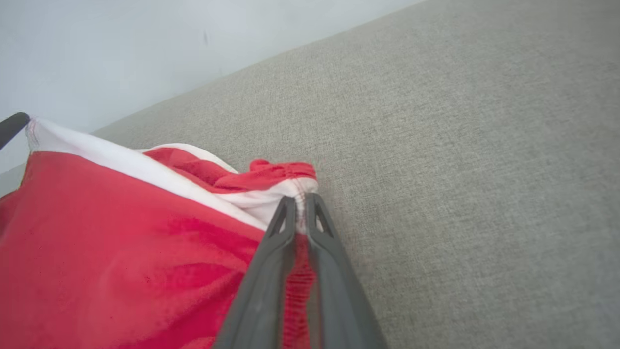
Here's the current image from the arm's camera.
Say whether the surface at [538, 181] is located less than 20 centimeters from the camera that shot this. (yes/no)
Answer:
yes
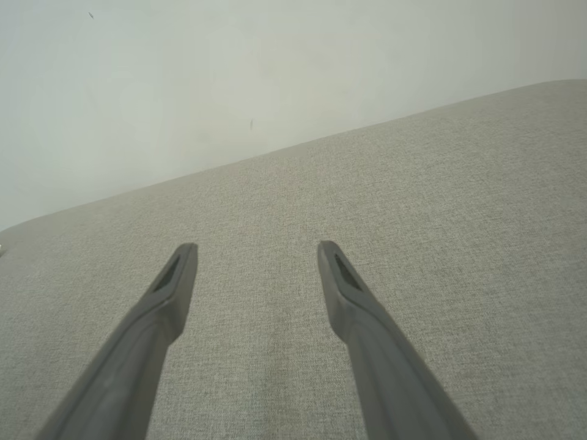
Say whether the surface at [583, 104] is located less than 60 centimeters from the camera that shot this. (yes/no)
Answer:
yes
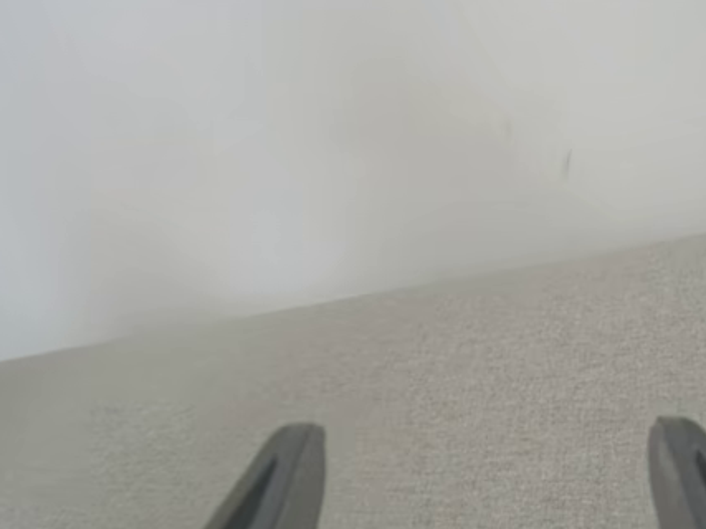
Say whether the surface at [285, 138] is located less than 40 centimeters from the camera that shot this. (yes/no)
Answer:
no
